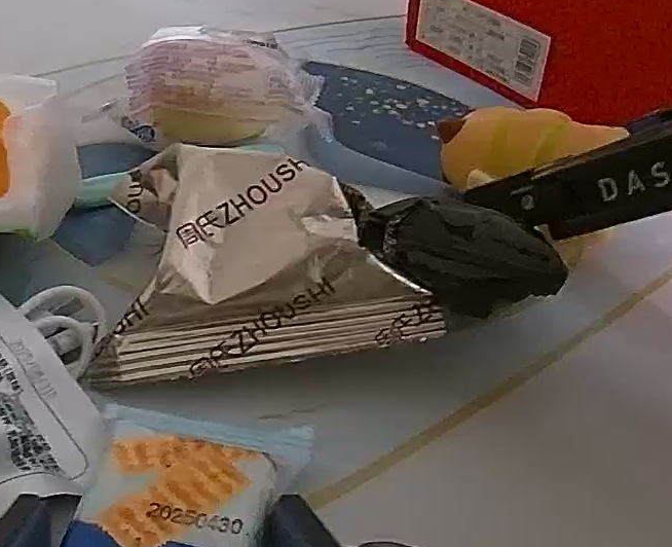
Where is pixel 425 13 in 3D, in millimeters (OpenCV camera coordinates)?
(60, -158, 455)

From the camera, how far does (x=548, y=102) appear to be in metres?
0.407

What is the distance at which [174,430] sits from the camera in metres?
0.172

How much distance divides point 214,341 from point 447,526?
2.96 inches

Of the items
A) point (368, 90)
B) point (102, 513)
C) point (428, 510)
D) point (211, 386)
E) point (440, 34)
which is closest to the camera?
point (102, 513)

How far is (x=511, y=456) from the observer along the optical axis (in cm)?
20.0

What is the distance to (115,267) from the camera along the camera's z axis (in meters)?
0.240

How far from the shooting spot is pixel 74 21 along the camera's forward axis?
0.452 m

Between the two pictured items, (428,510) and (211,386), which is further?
(211,386)

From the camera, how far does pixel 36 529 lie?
0.118 meters

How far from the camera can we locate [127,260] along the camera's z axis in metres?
0.245

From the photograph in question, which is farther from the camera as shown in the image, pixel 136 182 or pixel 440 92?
pixel 440 92

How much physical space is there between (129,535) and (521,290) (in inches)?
4.88

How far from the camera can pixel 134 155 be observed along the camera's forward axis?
30.7 cm

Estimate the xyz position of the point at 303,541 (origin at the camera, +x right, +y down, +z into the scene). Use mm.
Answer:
(-4, 44, 122)

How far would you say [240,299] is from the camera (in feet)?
0.646

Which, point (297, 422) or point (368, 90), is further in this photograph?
point (368, 90)

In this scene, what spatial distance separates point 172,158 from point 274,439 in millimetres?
99

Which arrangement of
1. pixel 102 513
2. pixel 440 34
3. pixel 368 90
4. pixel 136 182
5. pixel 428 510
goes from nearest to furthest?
pixel 102 513, pixel 428 510, pixel 136 182, pixel 368 90, pixel 440 34

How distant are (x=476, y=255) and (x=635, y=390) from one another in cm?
7.4

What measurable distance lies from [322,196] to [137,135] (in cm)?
14.1

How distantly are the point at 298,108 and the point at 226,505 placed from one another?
0.185m

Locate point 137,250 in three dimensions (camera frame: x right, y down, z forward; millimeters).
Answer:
(-66, -8, 251)
